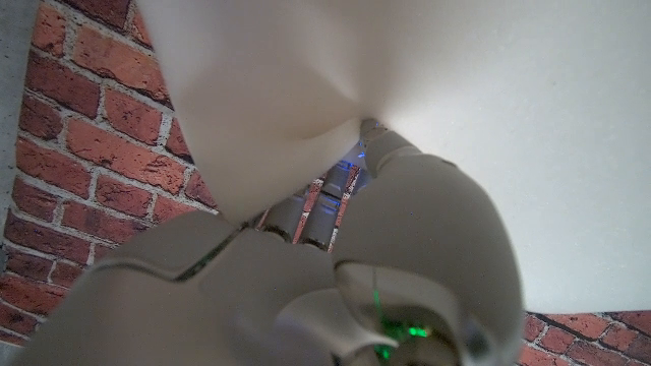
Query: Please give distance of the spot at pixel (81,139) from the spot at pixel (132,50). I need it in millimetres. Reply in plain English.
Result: The direct distance between the spot at pixel (81,139) and the spot at pixel (132,50) works out to 169 millimetres.
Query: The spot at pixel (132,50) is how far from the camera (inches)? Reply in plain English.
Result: The spot at pixel (132,50) has a depth from the camera of 13.9 inches.
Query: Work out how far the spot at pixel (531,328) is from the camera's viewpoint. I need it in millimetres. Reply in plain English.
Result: The z-distance from the camera to the spot at pixel (531,328) is 555 millimetres.
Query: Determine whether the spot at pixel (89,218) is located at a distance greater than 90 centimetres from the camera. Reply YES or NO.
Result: NO
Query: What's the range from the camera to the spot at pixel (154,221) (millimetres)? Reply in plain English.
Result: From where the picture was taken, the spot at pixel (154,221) is about 432 millimetres away.
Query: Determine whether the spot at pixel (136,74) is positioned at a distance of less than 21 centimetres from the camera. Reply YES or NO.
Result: NO
